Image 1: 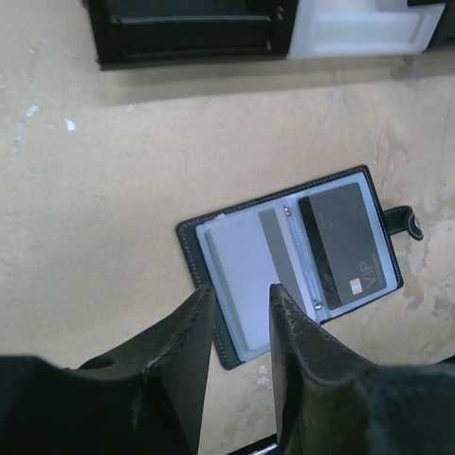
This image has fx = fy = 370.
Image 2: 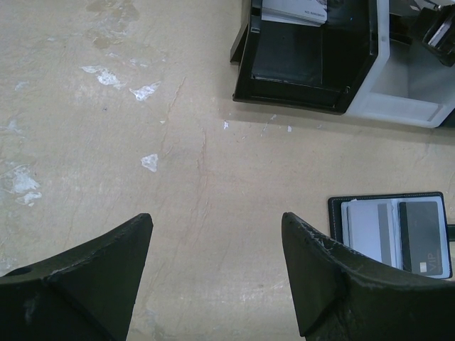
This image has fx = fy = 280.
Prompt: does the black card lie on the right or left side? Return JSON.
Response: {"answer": "right"}

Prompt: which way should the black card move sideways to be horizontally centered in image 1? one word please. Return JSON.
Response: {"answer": "left"}

